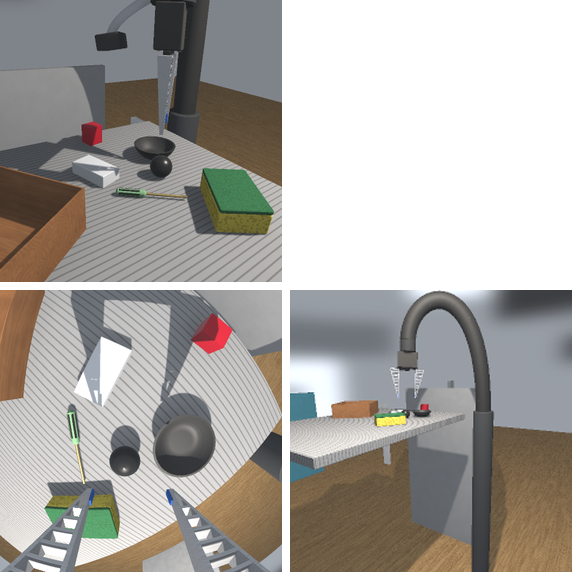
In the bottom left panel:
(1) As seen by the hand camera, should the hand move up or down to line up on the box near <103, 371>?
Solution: up
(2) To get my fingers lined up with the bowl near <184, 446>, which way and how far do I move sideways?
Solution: 0.078 m to the right
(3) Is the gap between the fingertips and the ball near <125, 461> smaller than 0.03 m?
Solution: no
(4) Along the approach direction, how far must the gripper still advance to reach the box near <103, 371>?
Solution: about 0.067 m
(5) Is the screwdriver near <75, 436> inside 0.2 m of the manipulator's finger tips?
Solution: yes
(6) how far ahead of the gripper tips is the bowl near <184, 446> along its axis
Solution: about 0.080 m
